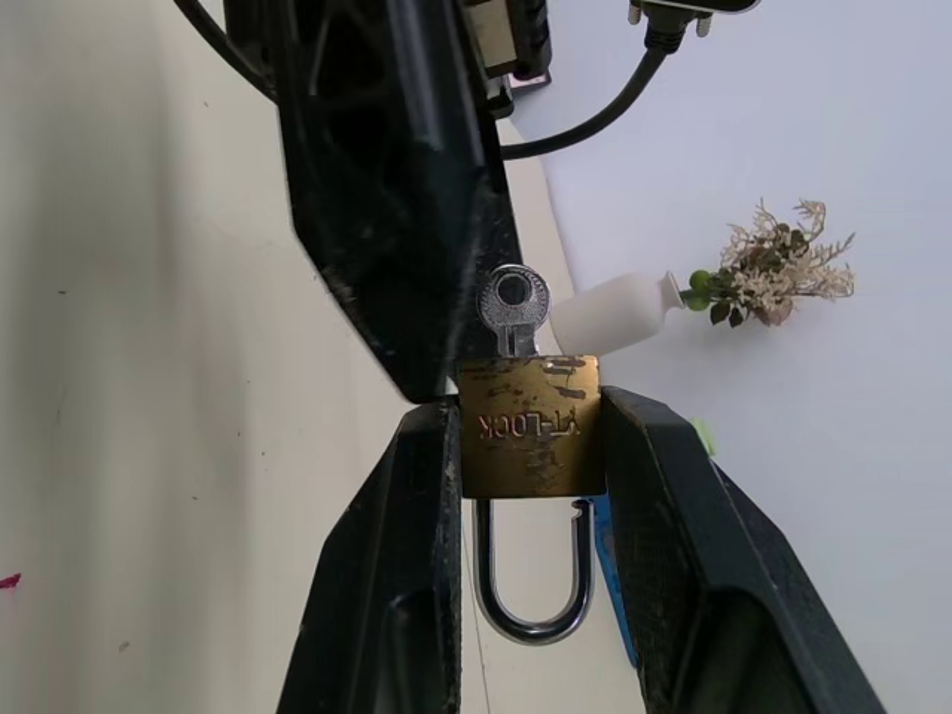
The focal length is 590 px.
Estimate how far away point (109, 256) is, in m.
0.208
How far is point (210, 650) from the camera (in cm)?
18.8
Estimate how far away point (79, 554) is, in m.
0.164
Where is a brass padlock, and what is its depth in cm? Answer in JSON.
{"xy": [530, 408], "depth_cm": 9.7}
